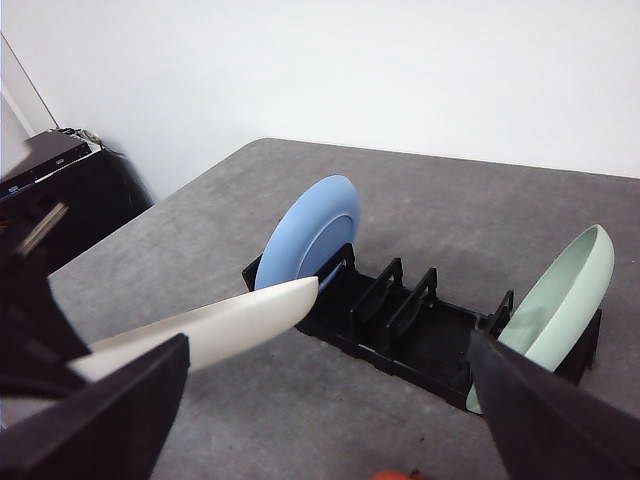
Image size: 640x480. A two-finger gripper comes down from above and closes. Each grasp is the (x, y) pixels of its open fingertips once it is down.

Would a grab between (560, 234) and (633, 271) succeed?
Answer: Yes

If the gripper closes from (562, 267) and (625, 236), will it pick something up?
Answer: No

